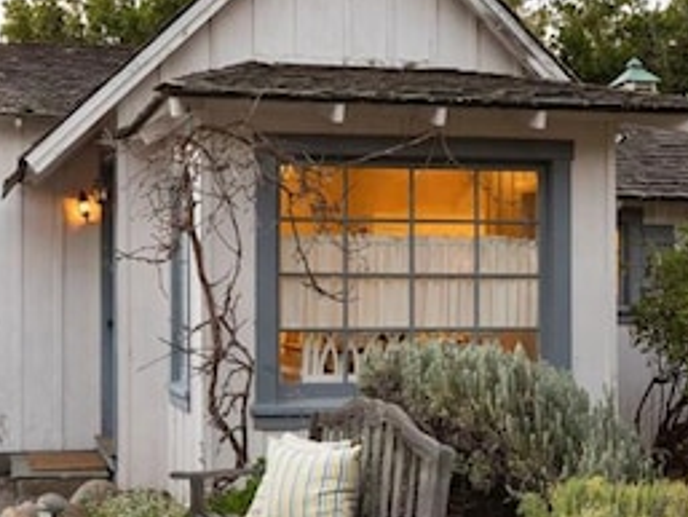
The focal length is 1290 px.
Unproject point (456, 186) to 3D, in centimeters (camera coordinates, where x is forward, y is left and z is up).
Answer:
(929, -79, 52)

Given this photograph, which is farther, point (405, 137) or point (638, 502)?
point (405, 137)

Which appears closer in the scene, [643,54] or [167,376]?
[167,376]

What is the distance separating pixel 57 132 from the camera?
32.0ft

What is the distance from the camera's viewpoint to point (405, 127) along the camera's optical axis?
900cm

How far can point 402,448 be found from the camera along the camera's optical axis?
604 centimetres

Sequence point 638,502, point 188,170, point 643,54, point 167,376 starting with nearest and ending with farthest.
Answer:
point 638,502 < point 188,170 < point 167,376 < point 643,54

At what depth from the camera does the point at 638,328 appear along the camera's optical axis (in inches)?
462

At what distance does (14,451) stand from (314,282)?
14.4 feet

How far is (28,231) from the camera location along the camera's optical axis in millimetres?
11840

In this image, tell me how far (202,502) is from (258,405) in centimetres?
184

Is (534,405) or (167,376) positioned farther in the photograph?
(167,376)

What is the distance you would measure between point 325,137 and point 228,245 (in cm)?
100

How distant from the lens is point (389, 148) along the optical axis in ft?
29.5

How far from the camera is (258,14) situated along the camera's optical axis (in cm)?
1013

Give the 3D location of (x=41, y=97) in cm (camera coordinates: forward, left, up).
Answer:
(1184, 285, 151)

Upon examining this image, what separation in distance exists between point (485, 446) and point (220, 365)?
271 cm

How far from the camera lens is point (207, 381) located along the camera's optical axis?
343 inches

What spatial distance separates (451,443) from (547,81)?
172 inches

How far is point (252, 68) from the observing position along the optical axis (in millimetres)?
9335

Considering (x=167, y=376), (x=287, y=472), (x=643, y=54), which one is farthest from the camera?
(x=643, y=54)

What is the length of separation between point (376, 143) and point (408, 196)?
466mm

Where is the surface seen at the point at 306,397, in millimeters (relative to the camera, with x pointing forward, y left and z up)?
(8854, 264, -939)
